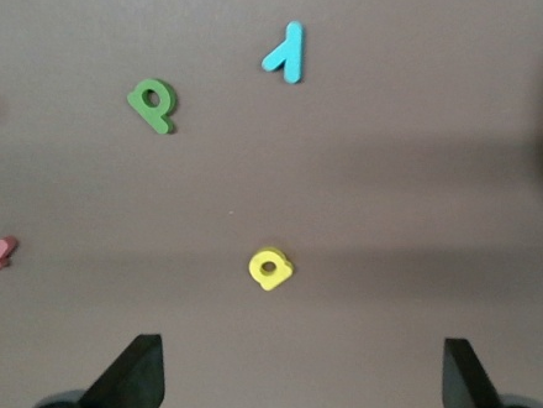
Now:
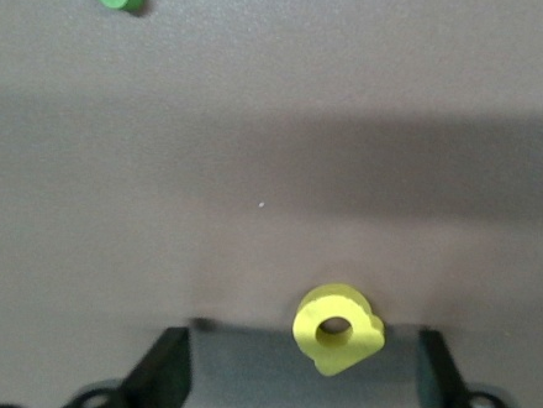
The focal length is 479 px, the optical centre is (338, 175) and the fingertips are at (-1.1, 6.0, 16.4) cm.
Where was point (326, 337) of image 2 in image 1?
[264, 271]
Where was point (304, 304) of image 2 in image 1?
[253, 256]
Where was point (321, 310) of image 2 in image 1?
[261, 259]
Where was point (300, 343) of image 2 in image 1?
[253, 275]
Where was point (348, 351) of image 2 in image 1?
[275, 277]
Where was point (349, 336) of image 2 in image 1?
[275, 270]
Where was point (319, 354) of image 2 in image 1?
[262, 279]
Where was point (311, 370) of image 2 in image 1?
[259, 287]
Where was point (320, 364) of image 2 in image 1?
[263, 284]
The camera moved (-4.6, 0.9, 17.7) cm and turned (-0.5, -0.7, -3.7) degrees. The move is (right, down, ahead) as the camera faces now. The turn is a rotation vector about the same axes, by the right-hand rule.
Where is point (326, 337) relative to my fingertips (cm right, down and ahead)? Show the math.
In image 1: (264, 271)
Lens distortion: small
Corrected for the turn = (264, 271) rotated by (0.5, 0.7, 3.7) degrees = (264, 262)
Parallax in y = 262 - 337 = -75 px
Pixels from centre = 262 - 175 = 87 px
Depth = (focal length * move down - pixels from centre * move ahead) / parallax = (479 * 0.9 - 87 * 17.7) / (-75) = (431.1 - 1539.9) / (-75) = -1108.8 / (-75) = 14.8 cm
Right of the camera = (x - centre x) * depth / focal length = (326 - 338) * 14.8 / 479 = -0.4 cm
Down from the camera = (y - centre y) * depth / focal length = (337 - 175) * 14.8 / 479 = 5.0 cm
Offset = (right, down, depth) - fingertips = (-0.4, 5.0, 14.8) - (-1.1, 6.0, 16.4) = (0.7, -1.0, -1.6) cm
Between the fingers? maybe
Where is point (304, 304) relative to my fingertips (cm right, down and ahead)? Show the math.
In image 1: (253, 256)
Lens distortion: small
Corrected for the turn = (253, 256) rotated by (0.5, 0.7, 3.7) degrees = (254, 246)
Parallax in y = 246 - 304 = -58 px
Pixels from centre = 246 - 175 = 71 px
Depth = (focal length * move down - pixels from centre * move ahead) / parallax = (479 * 0.9 - 71 * 17.7) / (-58) = (431.1 - 1256.7) / (-58) = -825.6 / (-58) = 14.2 cm
Right of the camera = (x - centre x) * depth / focal length = (304 - 338) * 14.2 / 479 = -1.0 cm
Down from the camera = (y - centre y) * depth / focal length = (304 - 175) * 14.2 / 479 = 3.8 cm
Offset = (right, down, depth) - fingertips = (-1.0, 3.8, 14.2) - (-1.1, 6.0, 16.4) = (0.1, -2.2, -2.2) cm
Between the fingers? no
